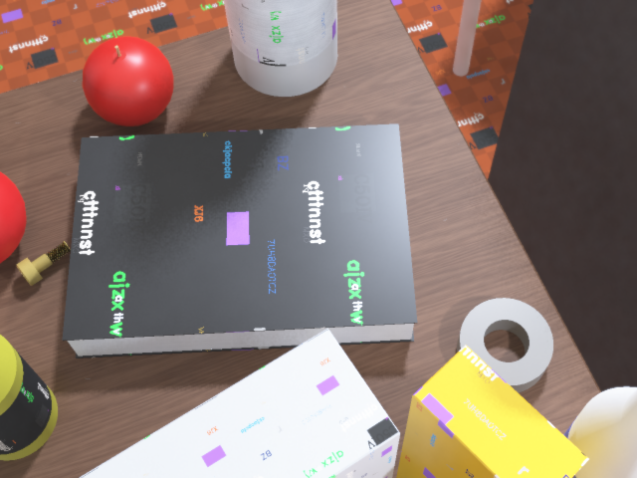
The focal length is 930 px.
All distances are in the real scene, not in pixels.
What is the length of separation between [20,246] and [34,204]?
0.037 meters

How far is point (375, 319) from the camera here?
2.090ft

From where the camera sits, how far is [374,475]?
47.2 centimetres

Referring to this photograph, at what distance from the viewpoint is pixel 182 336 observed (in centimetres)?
64.3

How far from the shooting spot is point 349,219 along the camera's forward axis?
26.52 inches

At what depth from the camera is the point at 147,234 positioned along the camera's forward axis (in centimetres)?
67.3

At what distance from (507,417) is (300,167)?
0.296 m

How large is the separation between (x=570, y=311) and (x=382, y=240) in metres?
0.546

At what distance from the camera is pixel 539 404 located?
2.105ft

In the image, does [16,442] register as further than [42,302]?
No

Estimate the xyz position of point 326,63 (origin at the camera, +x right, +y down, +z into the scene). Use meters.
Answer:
(0.007, -0.143, 0.758)

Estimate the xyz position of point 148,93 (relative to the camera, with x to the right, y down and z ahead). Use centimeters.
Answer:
(-12.9, -11.1, 71.5)

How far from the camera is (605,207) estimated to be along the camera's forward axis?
949 millimetres

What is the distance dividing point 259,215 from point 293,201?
27 mm

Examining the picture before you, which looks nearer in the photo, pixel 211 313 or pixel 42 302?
pixel 211 313

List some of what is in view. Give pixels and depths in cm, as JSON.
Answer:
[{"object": "book", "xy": [239, 241], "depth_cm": 66.8}, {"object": "bolt", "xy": [41, 263], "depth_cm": 68.8}]

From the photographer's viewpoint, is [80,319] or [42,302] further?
[42,302]

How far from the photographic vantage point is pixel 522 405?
461 mm
